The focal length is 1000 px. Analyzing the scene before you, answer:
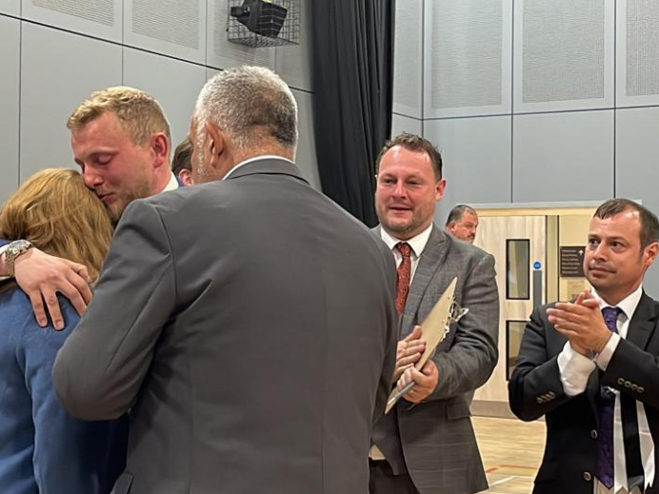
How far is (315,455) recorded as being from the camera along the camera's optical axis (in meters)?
1.75

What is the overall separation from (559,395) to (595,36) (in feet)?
27.5

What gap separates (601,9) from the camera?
10454 mm

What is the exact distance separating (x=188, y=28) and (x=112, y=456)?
6.48 metres

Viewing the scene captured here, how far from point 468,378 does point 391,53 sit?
318 inches

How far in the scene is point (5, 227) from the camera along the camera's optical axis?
200cm

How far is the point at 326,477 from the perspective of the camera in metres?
1.76

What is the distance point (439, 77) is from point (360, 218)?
7.93ft

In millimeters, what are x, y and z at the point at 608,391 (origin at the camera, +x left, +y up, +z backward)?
(-796, -413, -2859)

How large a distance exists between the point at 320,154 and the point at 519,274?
107 inches

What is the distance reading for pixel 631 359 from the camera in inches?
107

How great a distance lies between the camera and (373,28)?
9.98 metres

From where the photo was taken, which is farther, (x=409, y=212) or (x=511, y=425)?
(x=511, y=425)

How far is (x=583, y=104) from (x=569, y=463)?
825 cm

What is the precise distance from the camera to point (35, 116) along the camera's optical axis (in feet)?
21.6

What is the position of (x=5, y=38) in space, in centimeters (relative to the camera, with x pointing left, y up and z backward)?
(206, 132, -636)

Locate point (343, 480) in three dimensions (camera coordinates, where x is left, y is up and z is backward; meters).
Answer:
(-0.02, -0.42, -1.79)

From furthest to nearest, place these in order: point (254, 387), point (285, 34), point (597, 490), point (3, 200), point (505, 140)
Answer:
1. point (505, 140)
2. point (285, 34)
3. point (3, 200)
4. point (597, 490)
5. point (254, 387)

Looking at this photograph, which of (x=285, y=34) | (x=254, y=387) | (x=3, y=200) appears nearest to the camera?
(x=254, y=387)

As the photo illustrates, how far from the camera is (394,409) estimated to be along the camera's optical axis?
2813 millimetres

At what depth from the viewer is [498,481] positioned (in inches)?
289

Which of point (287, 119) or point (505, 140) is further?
point (505, 140)

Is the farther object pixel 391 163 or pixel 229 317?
pixel 391 163
